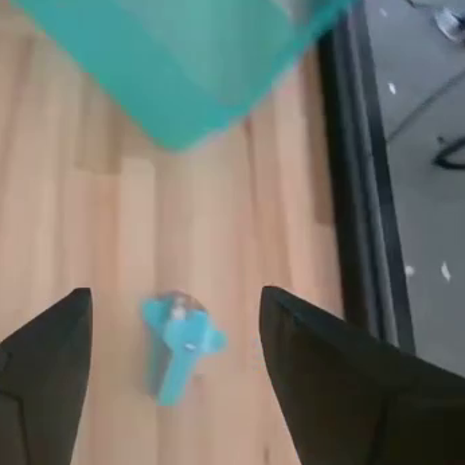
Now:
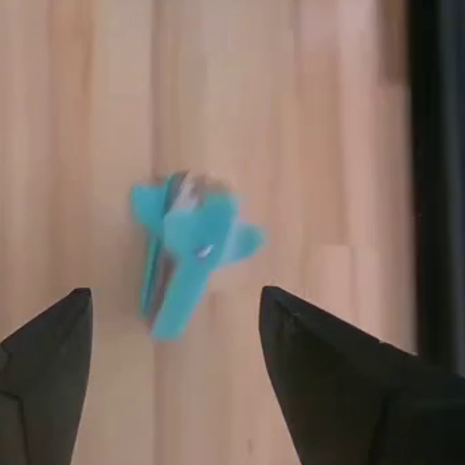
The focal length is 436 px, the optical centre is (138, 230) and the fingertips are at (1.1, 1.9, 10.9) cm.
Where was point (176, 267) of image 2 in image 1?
[172, 356]
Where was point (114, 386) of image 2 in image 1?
[129, 438]
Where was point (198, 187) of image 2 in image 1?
[186, 303]
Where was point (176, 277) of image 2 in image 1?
[172, 362]
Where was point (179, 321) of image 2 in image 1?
[176, 392]
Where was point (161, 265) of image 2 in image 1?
[162, 354]
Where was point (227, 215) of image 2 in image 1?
[205, 324]
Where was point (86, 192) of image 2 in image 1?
[113, 304]
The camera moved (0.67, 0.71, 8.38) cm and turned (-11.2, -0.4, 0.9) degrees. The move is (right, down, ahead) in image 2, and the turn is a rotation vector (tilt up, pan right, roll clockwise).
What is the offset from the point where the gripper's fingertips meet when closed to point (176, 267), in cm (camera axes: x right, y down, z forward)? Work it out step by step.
In image 1: (172, 356)
Lens distortion: small
Corrected for the turn = (172, 356) rotated by (11.2, 0.4, -0.9) degrees = (175, 267)
Parallax in x = 175 - 176 = -1 px, too small to triangulate
Depth by eye ~ 13.1 cm
Right of the camera = (x - centre x) * depth / focal length = (176 - 138) * 13.1 / 436 = 1.1 cm
Down from the camera = (y - centre y) * depth / focal length = (267 - 230) * 13.1 / 436 = 1.1 cm
From the fingertips = (right, down, depth) - fingertips = (1.1, 1.1, 13.1) - (1.1, 1.9, 10.9) = (0.0, -0.8, 2.2) cm
Between the fingers? no
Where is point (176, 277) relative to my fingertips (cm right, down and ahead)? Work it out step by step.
In image 1: (172, 362)
Lens distortion: small
Corrected for the turn = (172, 362) rotated by (11.2, 0.4, -0.9) degrees = (175, 273)
Parallax in y = 273 - 277 = -4 px, too small to triangulate
Depth by eye ~ 13.3 cm
Right of the camera = (x - centre x) * depth / focal length = (176 - 138) * 13.3 / 436 = 1.2 cm
Down from the camera = (y - centre y) * depth / focal length = (277 - 230) * 13.3 / 436 = 1.4 cm
From the fingertips = (right, down, depth) - fingertips = (1.2, 1.4, 13.3) - (1.1, 1.9, 10.9) = (0.1, -0.5, 2.4) cm
Between the fingers? no
